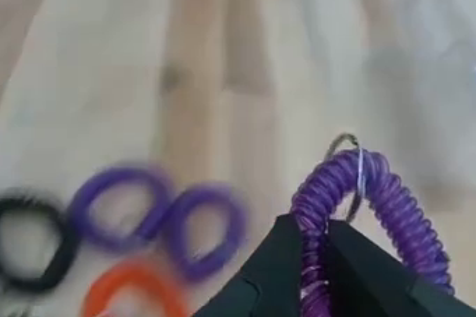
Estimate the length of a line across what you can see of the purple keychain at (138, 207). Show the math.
Physical size: about 8.9 cm
Opposite edges: (81, 186), (237, 246)
Apparent size = sqrt((237 - 81)^2 + (246 - 186)^2) = 167 px
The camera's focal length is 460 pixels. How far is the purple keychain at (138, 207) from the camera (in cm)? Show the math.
Depth = focal length * physical size / apparent size = 460 * 8.9 / 167 = 24.5 cm
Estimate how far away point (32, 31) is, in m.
0.294
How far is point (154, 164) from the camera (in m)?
0.263
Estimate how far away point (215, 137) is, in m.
0.286
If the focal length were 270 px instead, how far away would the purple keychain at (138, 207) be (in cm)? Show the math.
Depth = focal length * physical size / apparent size = 270 * 8.9 / 167 = 14.4 cm
